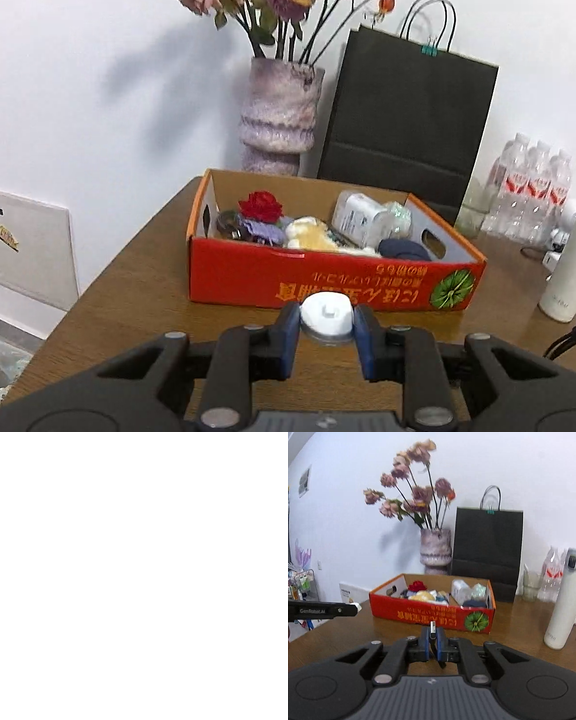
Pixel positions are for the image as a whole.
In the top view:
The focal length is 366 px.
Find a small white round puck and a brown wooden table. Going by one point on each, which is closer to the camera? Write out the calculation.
Small white round puck: at (328, 313), depth: about 14.9 cm
Brown wooden table: at (138, 284), depth: about 33.6 cm
Comparison: 14.9 < 33.6
Closer to the camera: small white round puck
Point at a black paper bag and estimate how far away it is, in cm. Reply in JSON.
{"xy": [408, 128], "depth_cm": 58.2}
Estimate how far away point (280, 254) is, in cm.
32.8
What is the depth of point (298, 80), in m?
0.530
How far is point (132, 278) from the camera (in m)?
0.342
